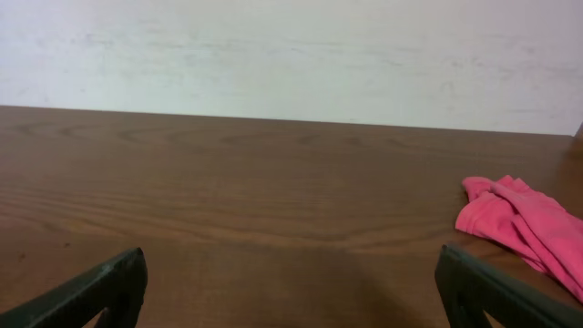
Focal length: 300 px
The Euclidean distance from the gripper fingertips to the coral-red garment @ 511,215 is 13.9in.
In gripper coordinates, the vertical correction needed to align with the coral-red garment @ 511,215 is 4.9in down.
